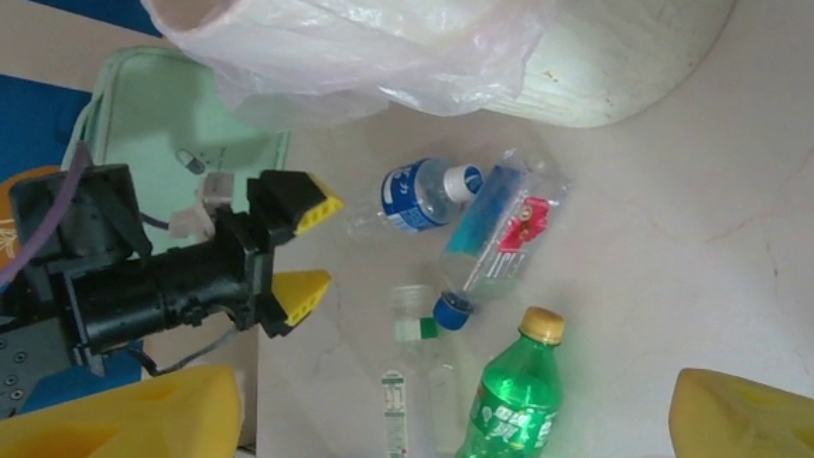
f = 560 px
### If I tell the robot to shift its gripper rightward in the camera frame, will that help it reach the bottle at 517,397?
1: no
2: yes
2

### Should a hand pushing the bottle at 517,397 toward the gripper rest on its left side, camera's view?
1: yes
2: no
2

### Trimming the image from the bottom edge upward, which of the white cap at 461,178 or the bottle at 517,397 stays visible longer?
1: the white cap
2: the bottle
1

